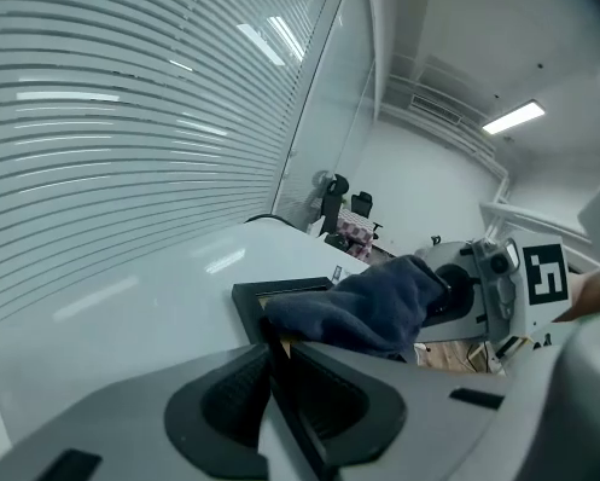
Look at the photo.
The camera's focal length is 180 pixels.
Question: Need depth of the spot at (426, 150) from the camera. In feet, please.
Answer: ~8.2 ft

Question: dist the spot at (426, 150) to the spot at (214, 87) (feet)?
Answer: ~10.8 ft

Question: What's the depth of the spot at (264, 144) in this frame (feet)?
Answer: ~1.9 ft

